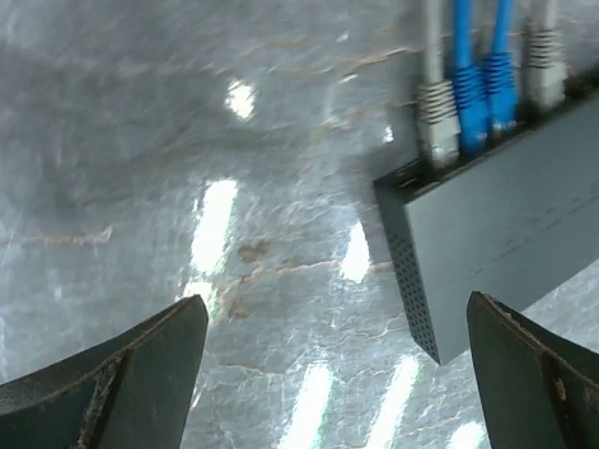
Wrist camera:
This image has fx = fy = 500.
how far apart the spot at pixel <46, 408> and the spot at pixel <462, 186>
In meters, please. 0.168 m
The spot at pixel <467, 373> or the spot at pixel <216, 93>, which one's closer? the spot at pixel <216, 93>
Does the spot at pixel <462, 186> sit beyond the 0.4 m mark from the camera? True or false? false
Depth of the spot at pixel <5, 241> from the viewer (meters)? 0.162 m
